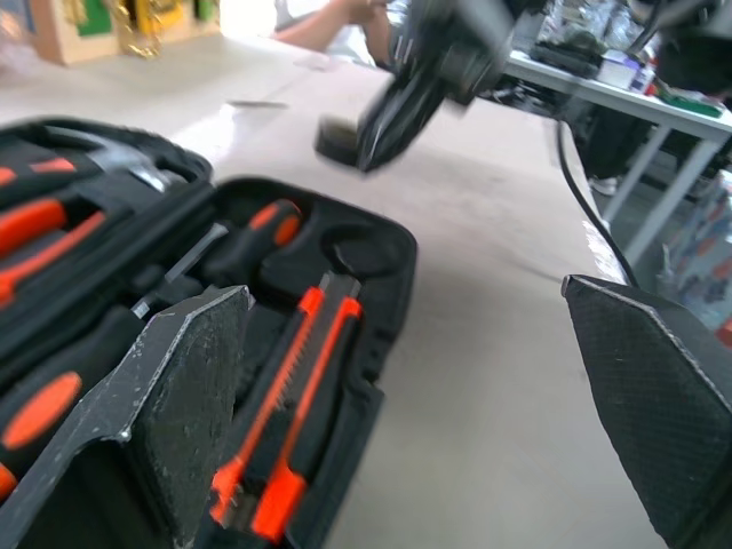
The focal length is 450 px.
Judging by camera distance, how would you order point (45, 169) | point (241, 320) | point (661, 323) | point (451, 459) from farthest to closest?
point (45, 169) → point (451, 459) → point (241, 320) → point (661, 323)

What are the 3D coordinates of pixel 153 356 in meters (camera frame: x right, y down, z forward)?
(-0.031, 0.012, 0.065)

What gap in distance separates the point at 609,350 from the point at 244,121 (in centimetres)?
44.8

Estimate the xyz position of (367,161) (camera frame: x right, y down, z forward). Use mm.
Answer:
(1, -64, 261)

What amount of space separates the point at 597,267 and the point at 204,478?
37.2 cm

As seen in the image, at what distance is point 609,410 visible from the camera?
8.3 cm

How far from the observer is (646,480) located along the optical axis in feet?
0.233

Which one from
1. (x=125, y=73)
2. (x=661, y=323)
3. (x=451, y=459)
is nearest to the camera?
(x=661, y=323)

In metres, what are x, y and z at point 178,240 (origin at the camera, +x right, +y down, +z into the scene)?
(-0.106, -0.019, 0.256)

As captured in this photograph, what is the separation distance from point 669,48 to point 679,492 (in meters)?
0.324

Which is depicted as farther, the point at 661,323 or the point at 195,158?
the point at 195,158

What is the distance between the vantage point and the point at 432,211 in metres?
0.392

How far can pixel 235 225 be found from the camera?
0.296 m

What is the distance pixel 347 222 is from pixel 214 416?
9.12 inches

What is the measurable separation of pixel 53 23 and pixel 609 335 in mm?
573

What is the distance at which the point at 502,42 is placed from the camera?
24.6 centimetres

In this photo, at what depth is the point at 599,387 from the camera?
3.41 inches

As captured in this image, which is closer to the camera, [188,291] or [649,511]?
[649,511]

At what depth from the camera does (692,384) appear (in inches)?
2.42

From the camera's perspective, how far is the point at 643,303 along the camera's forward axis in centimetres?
7.5

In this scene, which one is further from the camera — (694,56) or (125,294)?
(694,56)

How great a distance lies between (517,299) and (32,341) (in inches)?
10.81

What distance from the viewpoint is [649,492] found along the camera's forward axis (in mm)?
71
